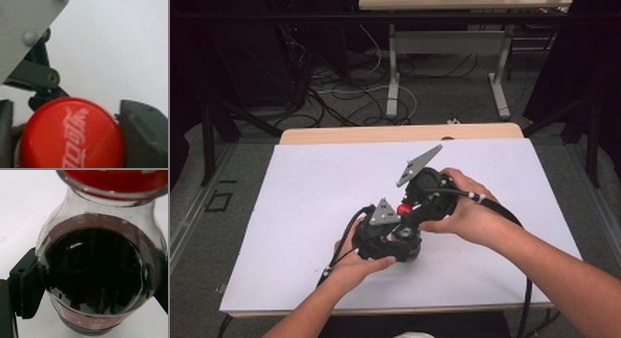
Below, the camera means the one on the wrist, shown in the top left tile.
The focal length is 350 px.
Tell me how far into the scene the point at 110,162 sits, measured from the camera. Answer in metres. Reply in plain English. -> Seen from the camera, the point at 110,162 lies at a depth of 0.089 m.
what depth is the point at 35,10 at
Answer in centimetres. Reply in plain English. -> Measured from the camera, the point at 35,10 is 11.0 cm away.
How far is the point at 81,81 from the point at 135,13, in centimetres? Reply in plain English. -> Between the point at 81,81 and the point at 135,13, the distance is 9.2 cm.
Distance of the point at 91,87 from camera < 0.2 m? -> no
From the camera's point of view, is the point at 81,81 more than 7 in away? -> yes
